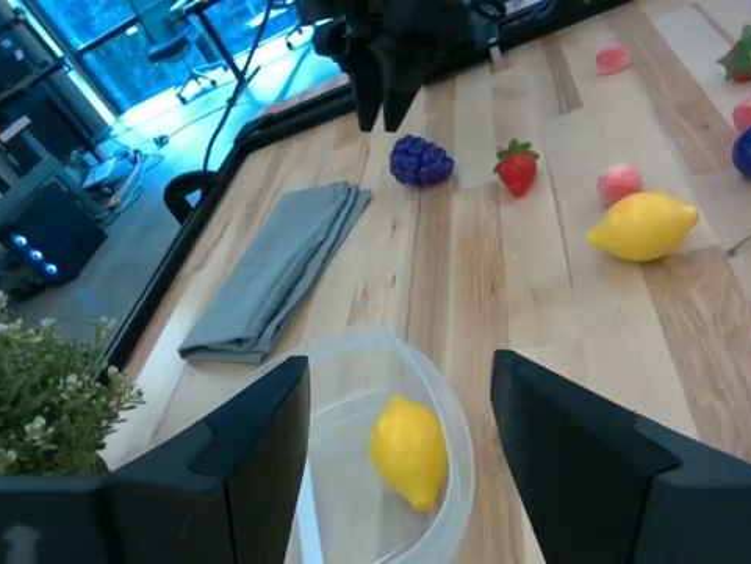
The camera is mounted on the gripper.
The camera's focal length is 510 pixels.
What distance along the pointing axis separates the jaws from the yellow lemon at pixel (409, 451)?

123 millimeters.

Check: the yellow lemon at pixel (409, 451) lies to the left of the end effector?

No.

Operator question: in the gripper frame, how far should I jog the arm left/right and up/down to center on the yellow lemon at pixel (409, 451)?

Right by 20 millimeters, down by 116 millimeters.

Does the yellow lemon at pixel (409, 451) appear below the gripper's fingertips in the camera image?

Yes.

